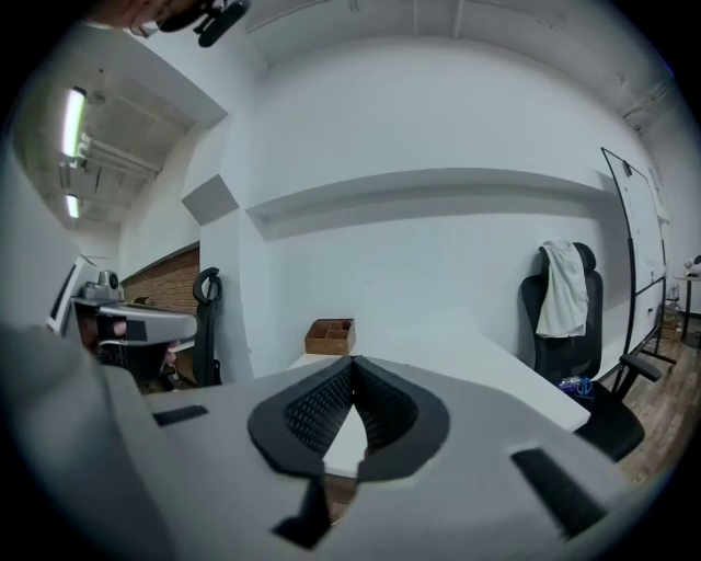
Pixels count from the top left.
**Need depth of the spot at (267, 272) from the camera.
[A] 1576 mm
[B] 901 mm**
B

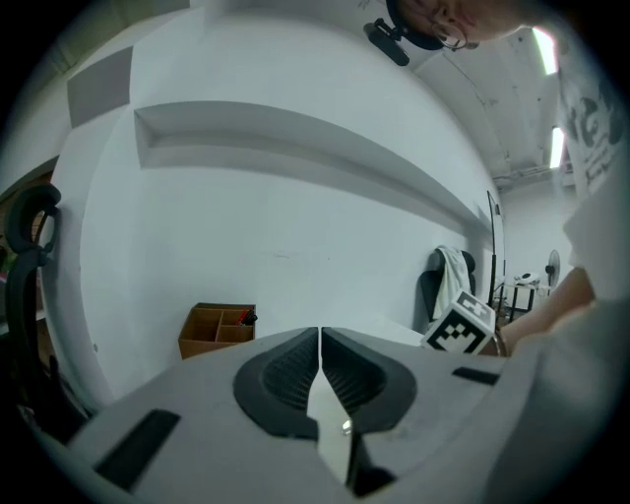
**Need depth of the spot at (314, 298) from the camera.
[A] 536 mm
[B] 287 mm
[C] 154 mm**
A

